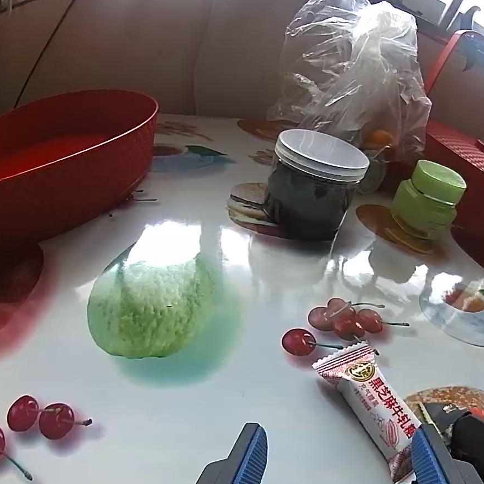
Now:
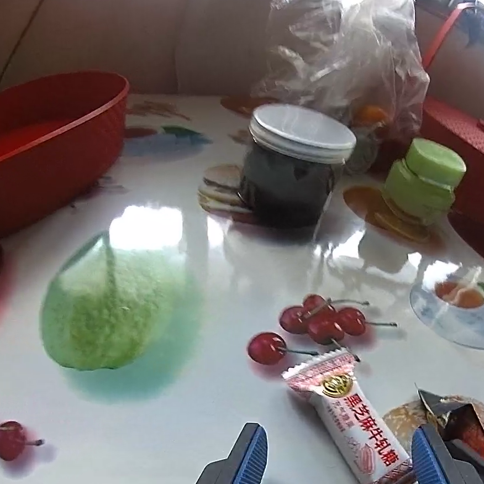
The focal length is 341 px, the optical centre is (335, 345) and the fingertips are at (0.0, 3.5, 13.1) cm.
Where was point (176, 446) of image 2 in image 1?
[218, 422]
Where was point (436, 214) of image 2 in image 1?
[439, 229]
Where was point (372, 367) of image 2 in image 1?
[390, 360]
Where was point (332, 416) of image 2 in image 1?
[359, 397]
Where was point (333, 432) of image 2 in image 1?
[359, 412]
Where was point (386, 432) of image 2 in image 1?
[406, 409]
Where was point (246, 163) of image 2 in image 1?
[270, 182]
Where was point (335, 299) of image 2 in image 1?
[355, 302]
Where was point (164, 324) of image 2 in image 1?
[205, 319]
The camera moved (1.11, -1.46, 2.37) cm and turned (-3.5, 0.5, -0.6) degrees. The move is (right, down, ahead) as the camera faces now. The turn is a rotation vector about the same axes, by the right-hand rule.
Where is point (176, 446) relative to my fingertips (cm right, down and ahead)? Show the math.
Same point in image 1: (218, 422)
Lens distortion: too large to triangulate
Depth by eye ≈ 12.1 cm
Right of the camera ≈ -6.4 cm
Down from the camera ≈ 4.0 cm
From the fingertips = (right, down, depth) − fingertips = (-6.4, 4.0, 12.1) − (0.0, 3.5, 13.1) = (-6.4, 0.5, -1.0) cm
Would the fingertips close on that exact spot? no
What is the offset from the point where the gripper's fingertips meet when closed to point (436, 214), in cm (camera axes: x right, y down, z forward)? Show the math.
Same point in image 1: (439, 229)
Lens distortion: too large to triangulate
Depth by eye ≈ 26.9 cm
Right of the camera ≈ 8.6 cm
Down from the camera ≈ -11.3 cm
From the fingertips = (right, down, depth) − fingertips = (8.6, -11.3, 26.9) − (0.0, 3.5, 13.1) = (8.6, -14.8, 13.8) cm
Would the fingertips close on that exact spot? no
